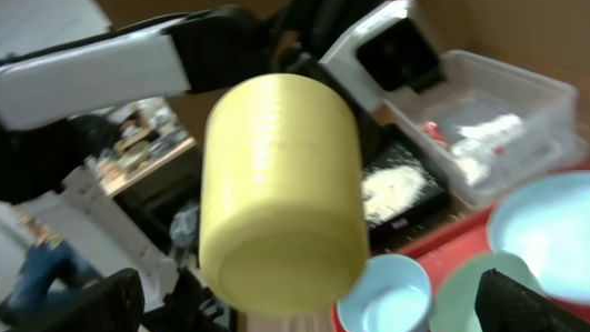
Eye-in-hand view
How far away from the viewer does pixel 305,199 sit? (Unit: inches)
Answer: 5.0 inches.
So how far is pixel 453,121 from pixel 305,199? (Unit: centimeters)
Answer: 65.5 centimeters.
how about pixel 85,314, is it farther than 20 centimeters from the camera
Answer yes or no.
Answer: No.
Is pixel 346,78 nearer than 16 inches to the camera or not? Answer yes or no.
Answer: Yes.
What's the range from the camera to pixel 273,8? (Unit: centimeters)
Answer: 81.6 centimeters.
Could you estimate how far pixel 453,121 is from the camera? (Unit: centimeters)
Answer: 69.5 centimeters.
